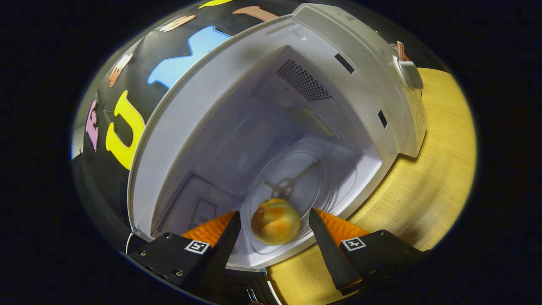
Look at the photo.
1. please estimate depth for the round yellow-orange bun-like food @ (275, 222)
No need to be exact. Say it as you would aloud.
Fourteen centimetres.
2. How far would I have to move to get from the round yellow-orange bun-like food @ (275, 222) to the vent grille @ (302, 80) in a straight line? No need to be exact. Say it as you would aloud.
Seventeen centimetres.
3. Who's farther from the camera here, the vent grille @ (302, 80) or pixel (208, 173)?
Pixel (208, 173).
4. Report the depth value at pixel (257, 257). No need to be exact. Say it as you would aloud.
Sixteen centimetres.
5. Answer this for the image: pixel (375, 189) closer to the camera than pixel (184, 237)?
No.
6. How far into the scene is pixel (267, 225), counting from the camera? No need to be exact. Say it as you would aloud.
Fourteen centimetres.
